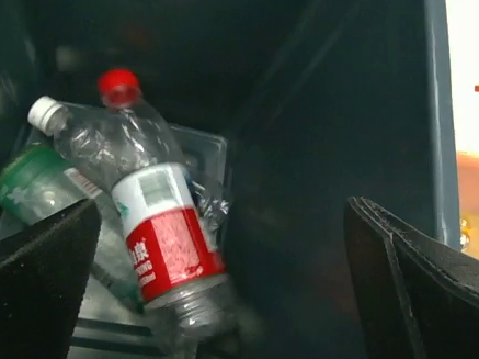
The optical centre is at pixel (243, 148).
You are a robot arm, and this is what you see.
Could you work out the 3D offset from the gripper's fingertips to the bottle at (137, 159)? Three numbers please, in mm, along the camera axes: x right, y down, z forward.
[-78, -10, 237]

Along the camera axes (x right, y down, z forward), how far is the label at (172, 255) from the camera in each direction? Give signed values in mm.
[-52, 78, 351]

